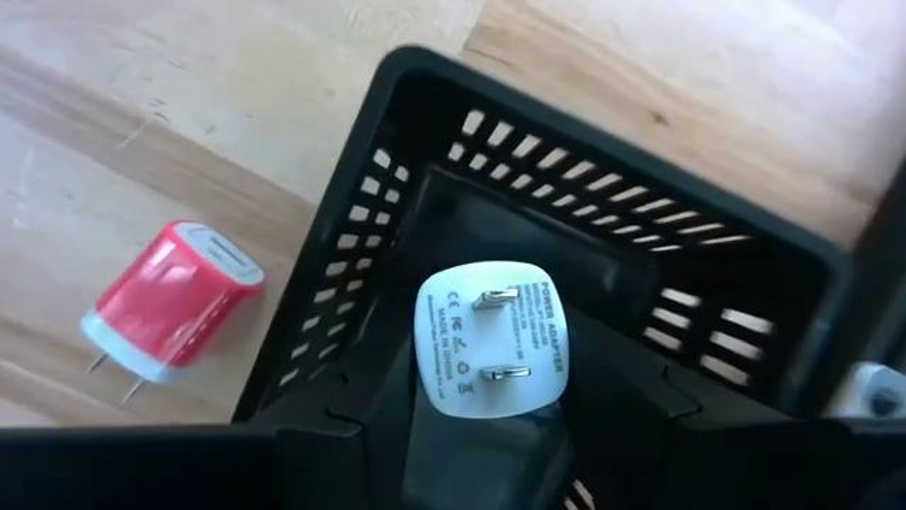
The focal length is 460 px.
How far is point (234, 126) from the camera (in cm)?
14.3
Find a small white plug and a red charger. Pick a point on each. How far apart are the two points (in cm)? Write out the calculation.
Small white plug: pixel (491, 339), depth ≈ 9.1 cm
Red charger: pixel (159, 312), depth ≈ 11.8 cm
Difference in the image plane ≈ 8.3 cm
Depth difference = 11.8 - 9.1 = 2.7 cm
Total distance = √(difference in the image plane² + depth difference²) = √(8.3² + 2.7²) = 8.7 cm
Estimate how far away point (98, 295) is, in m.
0.145
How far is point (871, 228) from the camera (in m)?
0.156
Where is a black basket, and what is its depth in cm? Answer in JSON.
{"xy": [476, 179], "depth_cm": 14.4}
